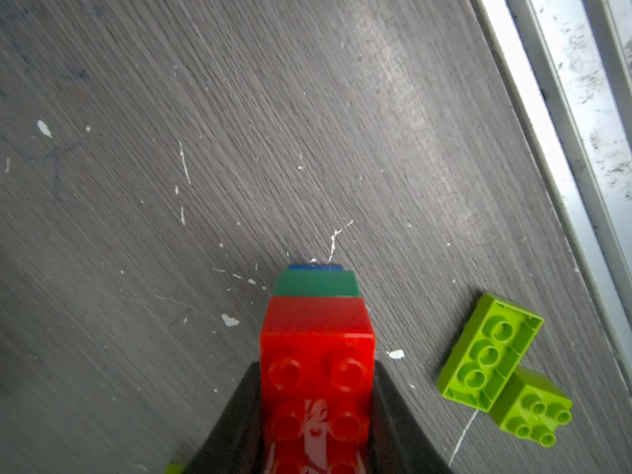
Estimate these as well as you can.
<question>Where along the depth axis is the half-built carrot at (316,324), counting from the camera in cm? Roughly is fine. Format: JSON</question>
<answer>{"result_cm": 7}</answer>
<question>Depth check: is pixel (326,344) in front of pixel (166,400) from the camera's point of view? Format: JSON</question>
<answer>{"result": true}</answer>
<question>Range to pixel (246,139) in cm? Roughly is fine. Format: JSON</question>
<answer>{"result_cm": 14}</answer>
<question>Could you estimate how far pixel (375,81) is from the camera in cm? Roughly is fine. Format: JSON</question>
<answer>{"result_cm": 13}</answer>
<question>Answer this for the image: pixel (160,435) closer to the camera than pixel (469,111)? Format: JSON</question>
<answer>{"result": false}</answer>
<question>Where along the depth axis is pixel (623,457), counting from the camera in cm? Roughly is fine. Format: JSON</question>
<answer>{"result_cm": 19}</answer>
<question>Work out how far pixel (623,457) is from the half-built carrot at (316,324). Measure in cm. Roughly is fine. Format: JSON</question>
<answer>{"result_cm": 28}</answer>
